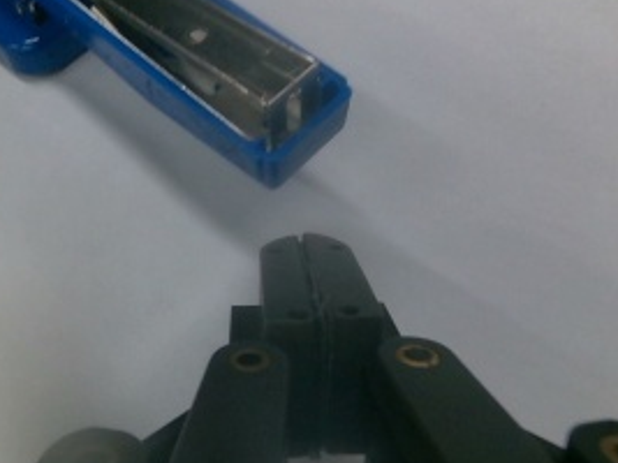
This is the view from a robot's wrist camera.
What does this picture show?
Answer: A blue stapler with a metal channel lies on a plain pale surface, just beyond the dark fingers of my gripper.
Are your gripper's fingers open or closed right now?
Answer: My gripper's fingers are closed.
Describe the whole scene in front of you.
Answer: My dark gripper reaches up from the bottom of the view, with its two fingers pressed together. Beyond the fingertips, towards the upper left, is part of a blue stapler with a metal channel. The surface underneath is plain and pale, with soft shadows across it.
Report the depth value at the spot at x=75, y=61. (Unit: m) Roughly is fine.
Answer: Roughly 0.14 metres.
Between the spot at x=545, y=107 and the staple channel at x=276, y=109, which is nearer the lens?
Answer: The staple channel at x=276, y=109.
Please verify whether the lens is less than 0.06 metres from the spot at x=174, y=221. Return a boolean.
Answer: False
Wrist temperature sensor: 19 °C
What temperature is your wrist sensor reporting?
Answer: My wrist sensor is reporting 19 °C.
